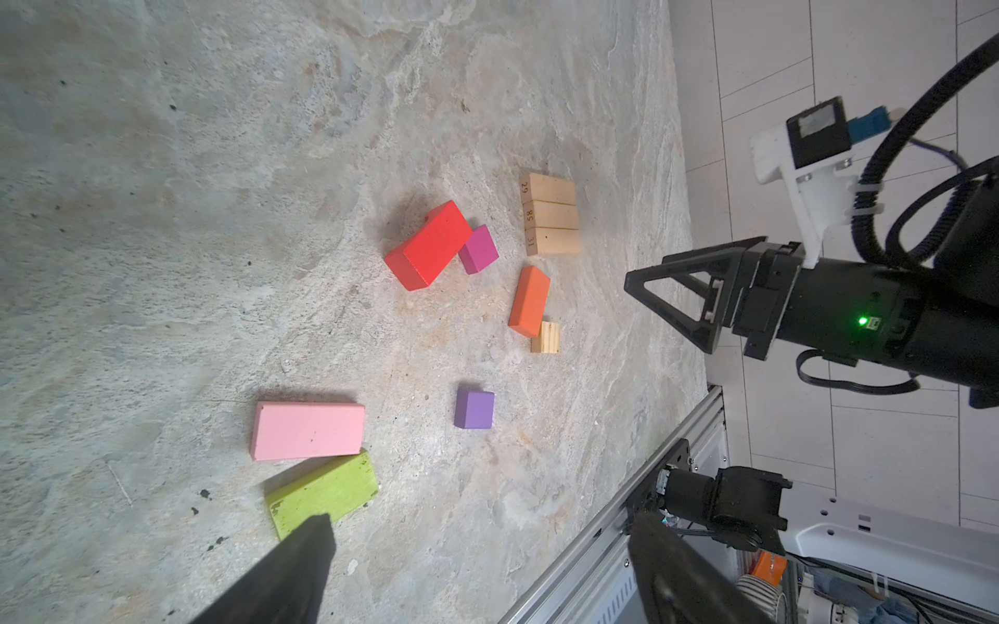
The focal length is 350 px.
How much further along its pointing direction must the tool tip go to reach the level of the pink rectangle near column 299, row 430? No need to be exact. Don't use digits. ninety-nine millimetres
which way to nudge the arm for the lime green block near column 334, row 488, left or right left
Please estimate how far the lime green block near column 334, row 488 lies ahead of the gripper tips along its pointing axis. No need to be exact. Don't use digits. ninety-three millimetres
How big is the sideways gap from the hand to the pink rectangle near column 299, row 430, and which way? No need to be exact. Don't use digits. left one hundred five millimetres
